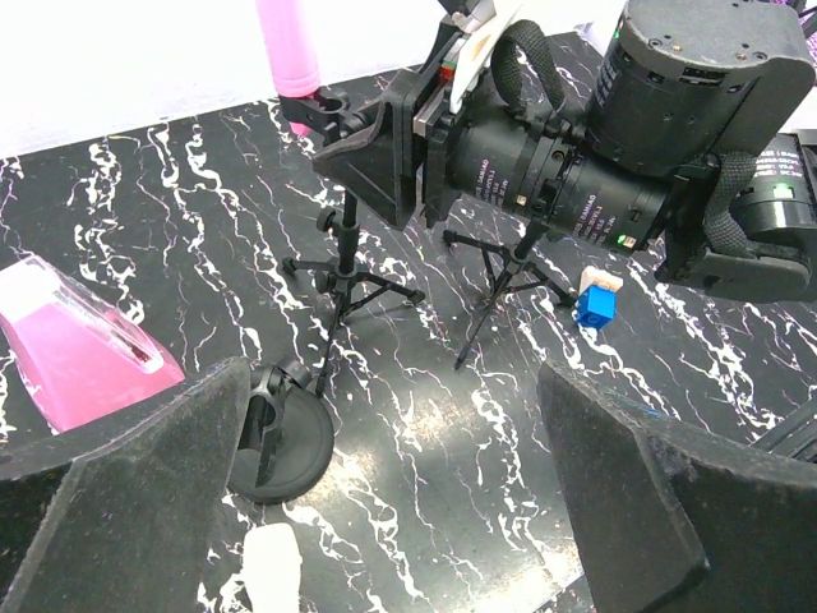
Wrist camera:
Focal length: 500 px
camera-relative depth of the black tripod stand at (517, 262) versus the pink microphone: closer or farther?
farther
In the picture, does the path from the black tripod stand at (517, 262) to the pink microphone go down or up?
up
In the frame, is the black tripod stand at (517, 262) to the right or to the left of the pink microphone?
right
